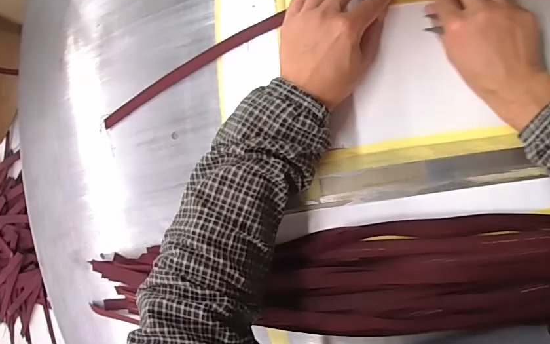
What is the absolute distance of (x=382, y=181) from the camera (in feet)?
1.318

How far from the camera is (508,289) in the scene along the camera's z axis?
1.116 ft

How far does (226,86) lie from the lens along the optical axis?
1.472 feet

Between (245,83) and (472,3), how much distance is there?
249 millimetres

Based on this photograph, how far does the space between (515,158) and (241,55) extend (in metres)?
0.321

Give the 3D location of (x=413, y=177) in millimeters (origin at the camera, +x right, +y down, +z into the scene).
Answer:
(140, 5, 391)

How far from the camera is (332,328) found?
1.277 ft

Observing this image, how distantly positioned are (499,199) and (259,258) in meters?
0.243

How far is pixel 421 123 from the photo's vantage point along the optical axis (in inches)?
15.08

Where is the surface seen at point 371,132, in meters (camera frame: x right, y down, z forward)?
(0.098, -0.041, 0.401)

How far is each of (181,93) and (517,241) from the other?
0.410 meters

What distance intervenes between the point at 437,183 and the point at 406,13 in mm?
180

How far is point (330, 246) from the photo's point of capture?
0.417 m

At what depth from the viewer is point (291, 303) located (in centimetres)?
40.2

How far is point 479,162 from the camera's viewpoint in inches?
14.59

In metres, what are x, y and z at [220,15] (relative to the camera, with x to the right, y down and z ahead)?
(-0.077, -0.181, 0.452)

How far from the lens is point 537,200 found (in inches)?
13.32

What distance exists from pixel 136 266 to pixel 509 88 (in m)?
0.459
